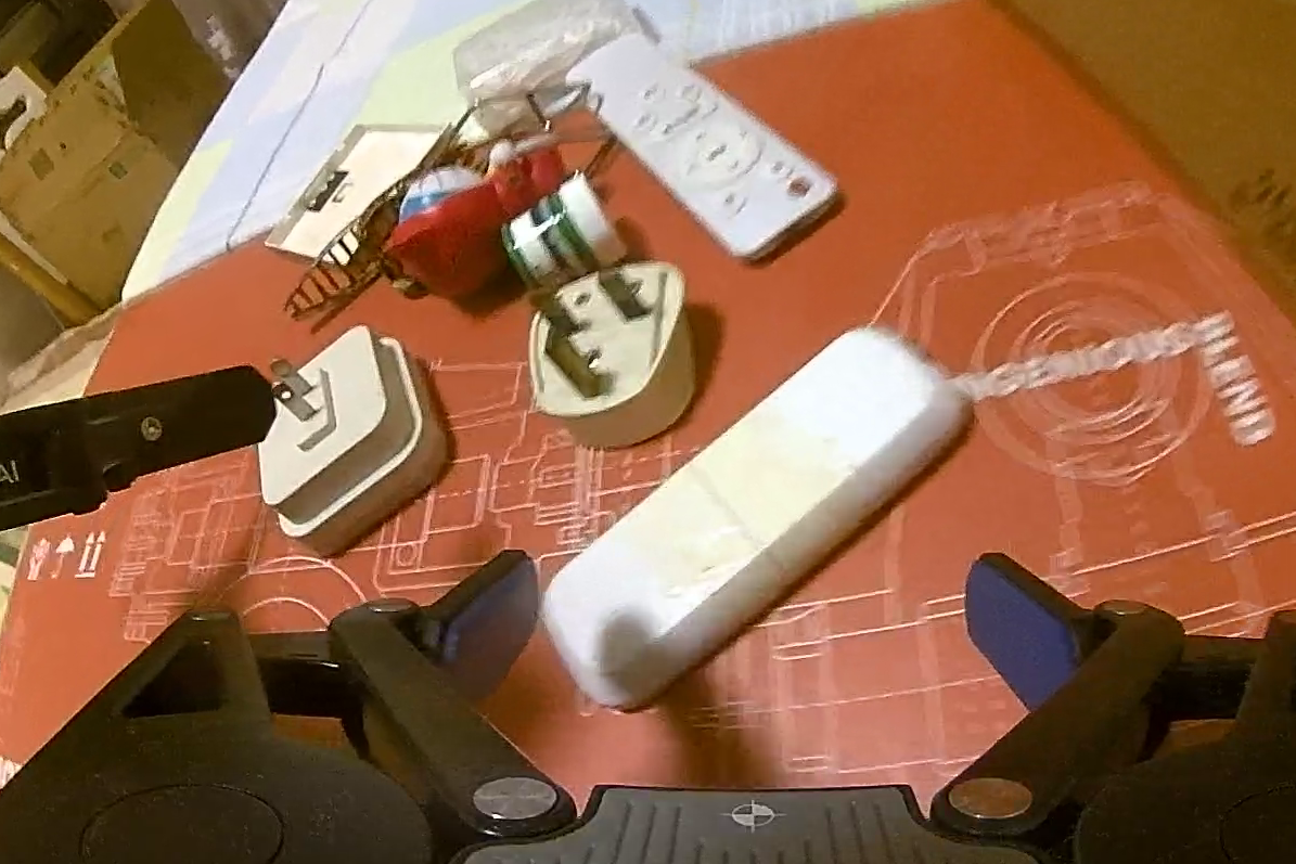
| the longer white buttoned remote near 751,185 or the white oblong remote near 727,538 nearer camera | white oblong remote |
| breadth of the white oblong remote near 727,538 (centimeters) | 3.9 |
